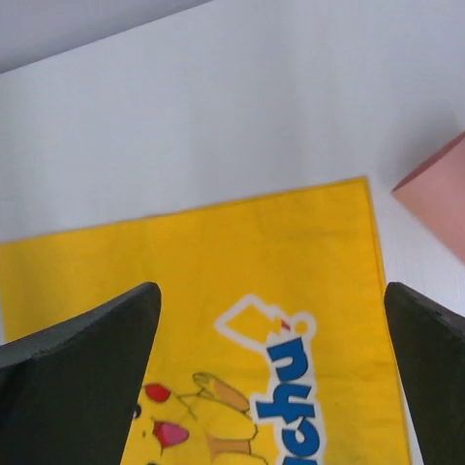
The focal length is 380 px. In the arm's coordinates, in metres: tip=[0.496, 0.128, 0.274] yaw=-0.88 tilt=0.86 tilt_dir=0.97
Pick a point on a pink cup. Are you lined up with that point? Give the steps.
Pink cup: at (460, 193)
Going straight down, the gripper lands at: (347, 242)
Error right in the image ≈ 0.094 m
Error up in the image ≈ 0.045 m
Image right, in the arm's axes = (cos(yaw), sin(yaw)) = (cos(-0.88), sin(-0.88)) = (0.637, -0.771)
Image up, in the arm's axes = (-sin(yaw), cos(yaw)) = (0.771, 0.637)
Move = error right · image right + error up · image up = 0.094 · (0.637, -0.771) + 0.045 · (0.771, 0.637) = (0.095, -0.044) m
Target = tip + move = (0.496, 0.128) + (0.095, -0.044) = (0.591, 0.084) m
Distance to move = √(0.095² + (-0.044)²) = 0.105 m
Lined up (within 0.02 m)? 0.105 ≥ 0.02, so no
